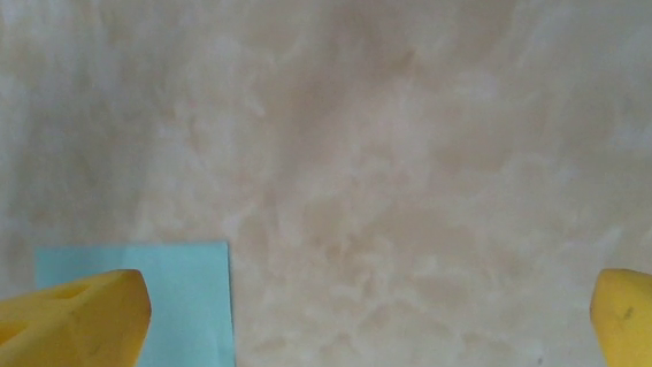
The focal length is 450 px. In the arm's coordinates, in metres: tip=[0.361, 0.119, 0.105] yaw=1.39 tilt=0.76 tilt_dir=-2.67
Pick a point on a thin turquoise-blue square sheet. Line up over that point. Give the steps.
Thin turquoise-blue square sheet: pixel (188, 356)
Spot straight below the gripper: (492, 240)
Offset right in the picture ~ -0.170 m
Offset up in the picture ~ -0.073 m
Picture right, in the arm's axes = (cos(yaw), sin(yaw)) = (cos(1.39), sin(1.39)) = (0.180, 0.984)
Picture up, in the arm's axes = (-sin(yaw), cos(yaw)) = (-0.984, 0.180)
Move = offset right * picture right + offset up * picture up = -0.170 * (0.180, 0.984) + (-0.073) * (-0.984, 0.180) = (0.041, -0.180) m
New position = tip + move = (0.361, 0.119) + (0.041, -0.180) = (0.402, -0.061) m
Length of the move = sqrt(0.041**2 + (-0.180)**2) = 0.185 m
Already lined up (within 0.02 m)? 0.185 >= 0.02, so no
